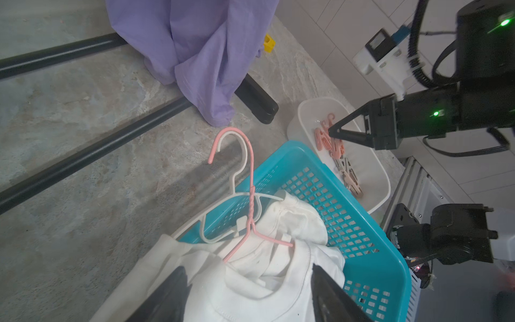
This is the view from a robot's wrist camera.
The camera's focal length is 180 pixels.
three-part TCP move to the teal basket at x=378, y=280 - 7.7 inches to the right / 6.9 inches down / 4.3 inches forward.
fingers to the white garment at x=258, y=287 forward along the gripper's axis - 2.0 inches.
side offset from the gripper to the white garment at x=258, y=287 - 0.3 inches to the right.
